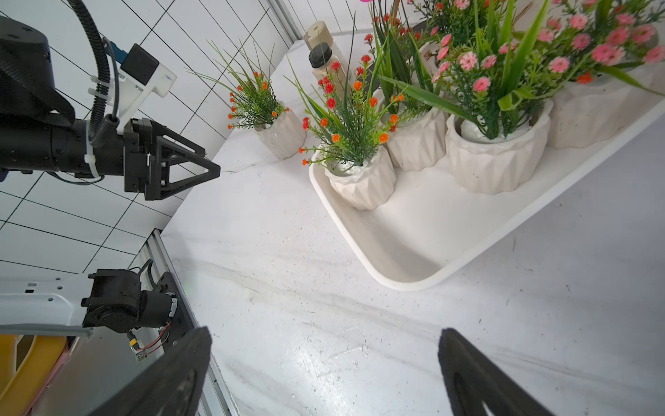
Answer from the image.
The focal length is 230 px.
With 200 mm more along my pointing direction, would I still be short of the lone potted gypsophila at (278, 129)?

yep

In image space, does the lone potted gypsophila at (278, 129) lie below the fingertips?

nope

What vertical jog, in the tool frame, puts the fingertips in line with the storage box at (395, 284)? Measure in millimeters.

down by 75 mm

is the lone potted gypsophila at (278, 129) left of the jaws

yep

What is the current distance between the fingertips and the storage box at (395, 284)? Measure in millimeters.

148 mm

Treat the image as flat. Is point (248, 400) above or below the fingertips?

below

